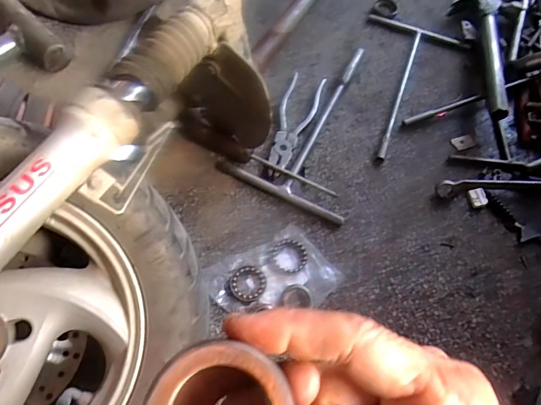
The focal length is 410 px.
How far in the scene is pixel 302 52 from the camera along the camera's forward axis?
26.29 inches

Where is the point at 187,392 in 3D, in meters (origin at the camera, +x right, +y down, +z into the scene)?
(-0.035, 0.080, 0.174)

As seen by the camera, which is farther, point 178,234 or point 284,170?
point 284,170

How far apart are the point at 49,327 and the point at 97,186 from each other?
0.143 meters

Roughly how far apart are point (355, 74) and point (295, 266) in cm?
33.7

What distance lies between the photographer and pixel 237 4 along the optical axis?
1.427 ft

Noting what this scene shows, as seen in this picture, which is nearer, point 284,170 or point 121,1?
point 284,170

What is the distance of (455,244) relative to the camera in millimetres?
546

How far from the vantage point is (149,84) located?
1.216 ft

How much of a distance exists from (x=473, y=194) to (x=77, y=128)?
504 millimetres

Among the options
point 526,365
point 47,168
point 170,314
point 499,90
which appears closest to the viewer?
point 47,168

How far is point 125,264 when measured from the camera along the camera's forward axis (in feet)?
1.277

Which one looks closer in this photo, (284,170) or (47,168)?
(47,168)

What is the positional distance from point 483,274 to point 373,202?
168mm

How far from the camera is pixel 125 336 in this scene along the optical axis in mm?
377

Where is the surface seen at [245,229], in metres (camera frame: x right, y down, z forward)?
(-0.032, 0.035, 0.534)

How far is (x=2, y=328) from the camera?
0.333 meters

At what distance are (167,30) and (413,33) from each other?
486 millimetres

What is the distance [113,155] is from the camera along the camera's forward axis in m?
0.345

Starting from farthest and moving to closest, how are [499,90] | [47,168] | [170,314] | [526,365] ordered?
[499,90] > [526,365] > [170,314] > [47,168]

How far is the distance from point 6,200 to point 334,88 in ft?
1.580

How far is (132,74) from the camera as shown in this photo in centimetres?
36.1

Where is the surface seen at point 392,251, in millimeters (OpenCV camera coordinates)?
(160, 64, 536)
